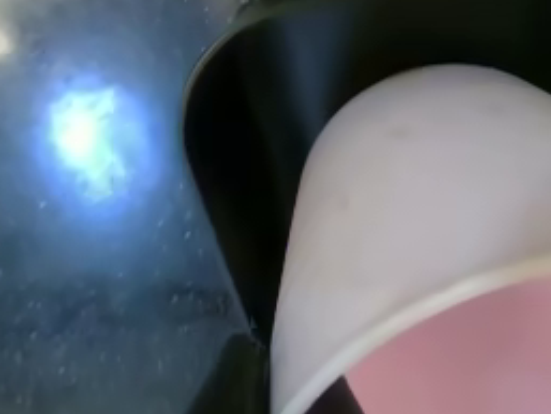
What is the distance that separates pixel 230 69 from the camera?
15.4 centimetres

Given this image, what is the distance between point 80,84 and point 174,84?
22mm

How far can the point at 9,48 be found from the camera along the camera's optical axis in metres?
0.152

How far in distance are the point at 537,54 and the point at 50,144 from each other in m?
0.114

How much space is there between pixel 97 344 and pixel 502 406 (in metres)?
0.110

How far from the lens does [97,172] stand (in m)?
0.169

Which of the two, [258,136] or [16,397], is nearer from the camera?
[258,136]

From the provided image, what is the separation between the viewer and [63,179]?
16.9cm

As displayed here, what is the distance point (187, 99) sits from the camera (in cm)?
15.8

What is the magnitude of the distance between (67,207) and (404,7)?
9.4 cm

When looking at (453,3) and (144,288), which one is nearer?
(453,3)

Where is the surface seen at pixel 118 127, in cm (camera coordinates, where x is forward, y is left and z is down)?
(16.3, 3.8, -1.9)

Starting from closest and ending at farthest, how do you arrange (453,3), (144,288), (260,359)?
(260,359)
(453,3)
(144,288)

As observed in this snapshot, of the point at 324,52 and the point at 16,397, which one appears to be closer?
the point at 324,52

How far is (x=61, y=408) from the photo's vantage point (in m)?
0.205

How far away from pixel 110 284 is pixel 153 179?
0.111ft

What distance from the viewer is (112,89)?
158 mm

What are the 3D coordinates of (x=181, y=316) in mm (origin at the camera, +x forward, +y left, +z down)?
(191, 26, 30)

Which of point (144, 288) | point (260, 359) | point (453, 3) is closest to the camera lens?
point (260, 359)

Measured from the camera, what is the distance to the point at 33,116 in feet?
0.526

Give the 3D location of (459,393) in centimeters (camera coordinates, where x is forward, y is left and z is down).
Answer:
(13.3, -3.4, 3.4)

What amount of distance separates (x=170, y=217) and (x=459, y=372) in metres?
0.079

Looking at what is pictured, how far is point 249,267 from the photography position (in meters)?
0.179
